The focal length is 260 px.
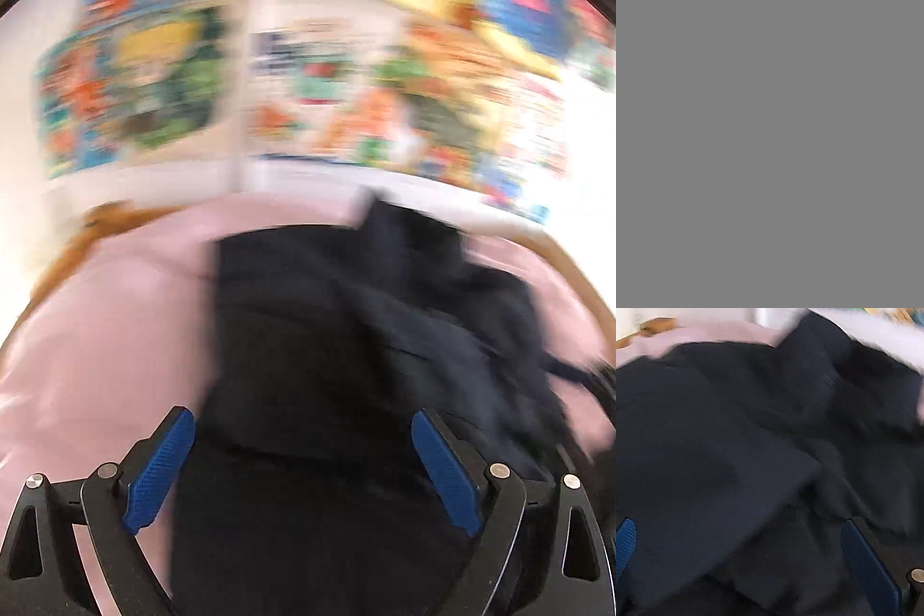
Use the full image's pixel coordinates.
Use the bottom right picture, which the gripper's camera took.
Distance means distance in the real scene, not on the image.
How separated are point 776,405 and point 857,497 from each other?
142mm

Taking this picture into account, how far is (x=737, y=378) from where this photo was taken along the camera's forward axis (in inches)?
12.49

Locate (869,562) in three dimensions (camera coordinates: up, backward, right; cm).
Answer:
(-3.6, -8.6, 3.6)

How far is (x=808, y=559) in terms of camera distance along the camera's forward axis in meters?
0.196

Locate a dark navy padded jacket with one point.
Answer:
(734, 464)

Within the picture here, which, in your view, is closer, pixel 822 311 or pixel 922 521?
pixel 922 521

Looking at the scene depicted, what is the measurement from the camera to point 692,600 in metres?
0.156

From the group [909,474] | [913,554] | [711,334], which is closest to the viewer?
[913,554]

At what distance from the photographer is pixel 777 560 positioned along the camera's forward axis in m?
0.195

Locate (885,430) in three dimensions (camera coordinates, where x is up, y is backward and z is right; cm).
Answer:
(3.3, -27.9, 13.2)

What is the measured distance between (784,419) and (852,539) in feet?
0.693

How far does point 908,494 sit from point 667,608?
0.219 m

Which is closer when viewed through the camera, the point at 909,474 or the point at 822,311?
the point at 909,474

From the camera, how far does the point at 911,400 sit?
0.272 meters

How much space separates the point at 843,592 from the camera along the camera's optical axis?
0.570 feet

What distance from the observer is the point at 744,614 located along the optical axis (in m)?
0.157

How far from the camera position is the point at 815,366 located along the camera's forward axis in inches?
11.83

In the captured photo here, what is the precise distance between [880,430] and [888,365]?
8.6 centimetres
